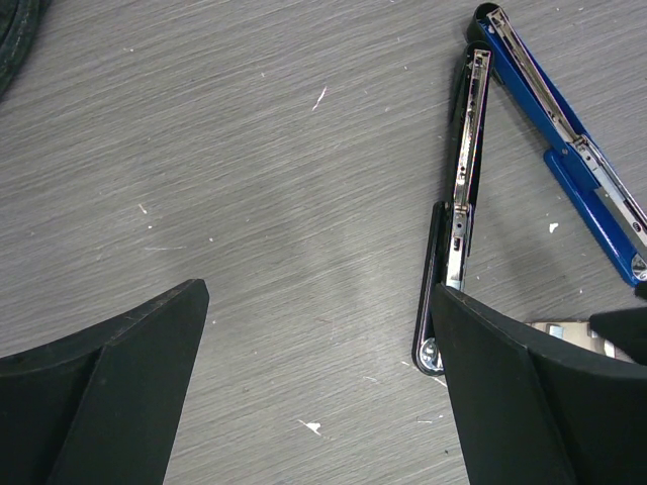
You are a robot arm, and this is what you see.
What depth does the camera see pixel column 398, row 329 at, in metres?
0.35 meters.

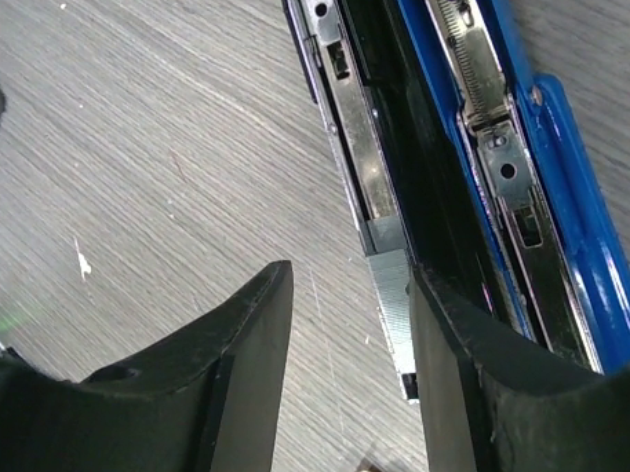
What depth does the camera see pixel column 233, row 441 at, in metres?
0.08 meters.

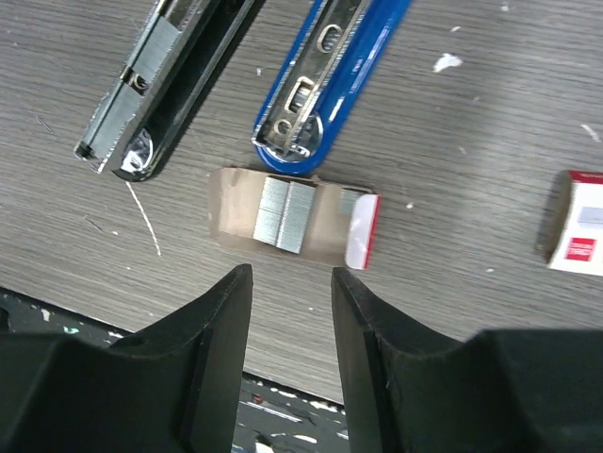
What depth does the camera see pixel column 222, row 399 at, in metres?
0.09 meters.

